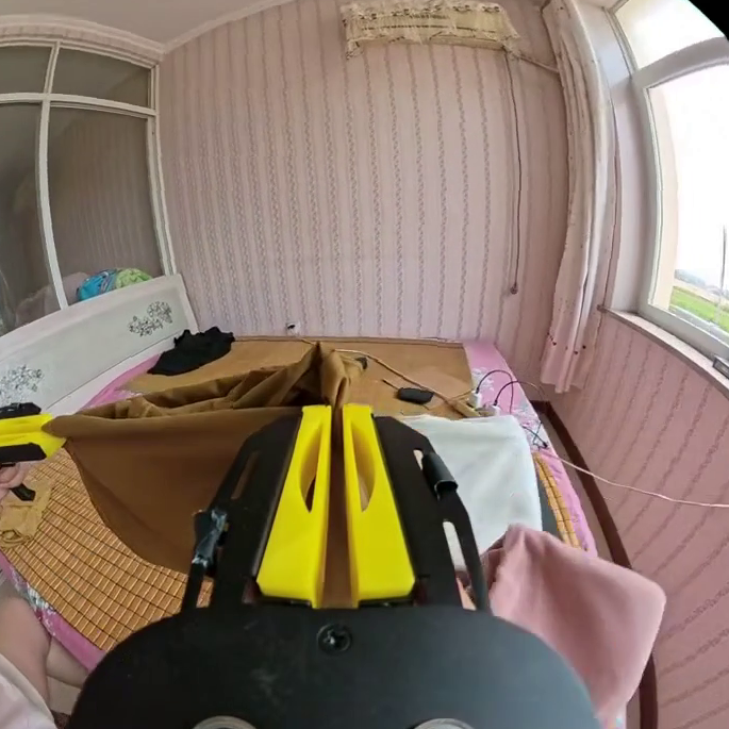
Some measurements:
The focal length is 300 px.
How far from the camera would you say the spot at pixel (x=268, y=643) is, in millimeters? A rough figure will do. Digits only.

36

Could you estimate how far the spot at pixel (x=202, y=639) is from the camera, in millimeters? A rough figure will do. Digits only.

33

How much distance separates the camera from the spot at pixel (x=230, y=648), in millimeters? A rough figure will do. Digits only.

33

